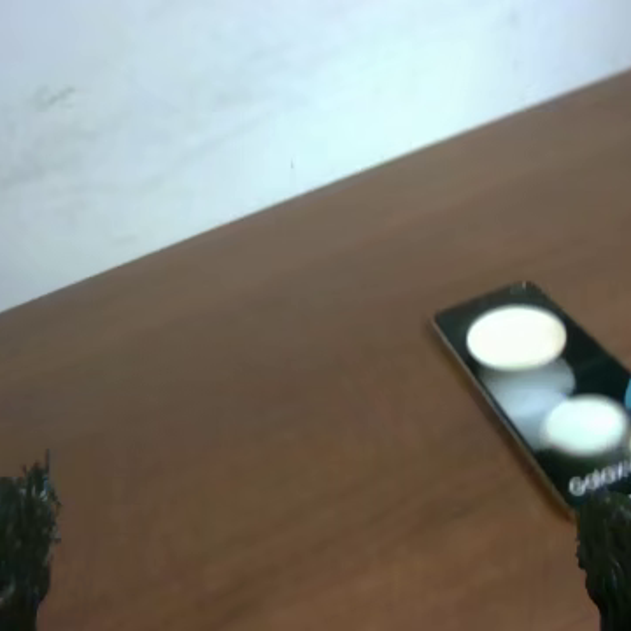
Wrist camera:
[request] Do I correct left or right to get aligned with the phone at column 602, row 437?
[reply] right
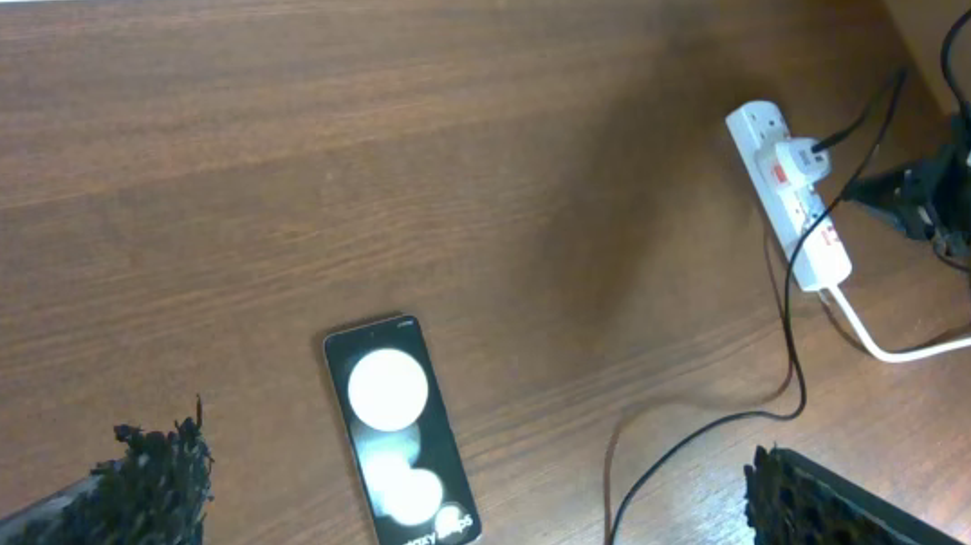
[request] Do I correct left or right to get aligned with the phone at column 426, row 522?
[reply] left
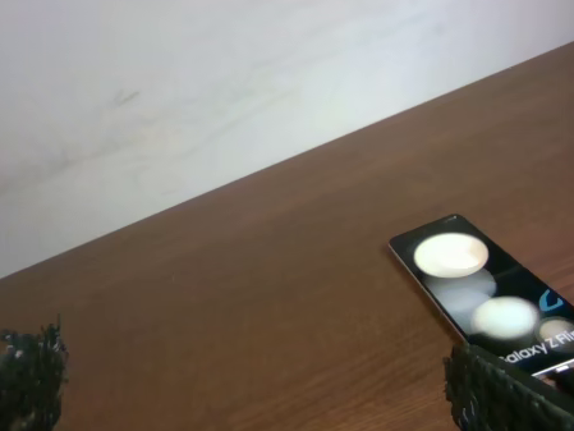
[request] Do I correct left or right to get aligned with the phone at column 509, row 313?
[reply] right
